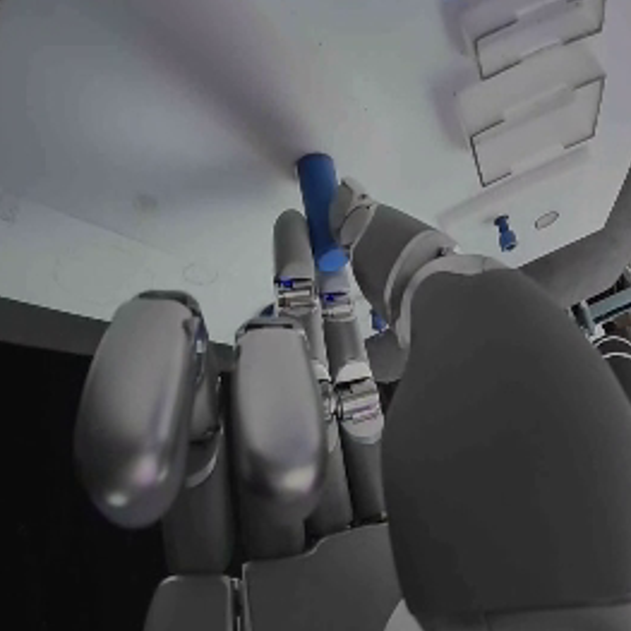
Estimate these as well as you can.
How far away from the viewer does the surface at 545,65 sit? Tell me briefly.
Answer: Its depth is about 0.090 meters.
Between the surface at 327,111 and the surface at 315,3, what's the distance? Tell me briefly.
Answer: I'd say 0.040 meters.
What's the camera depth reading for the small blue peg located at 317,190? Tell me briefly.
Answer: Around 0.127 meters.
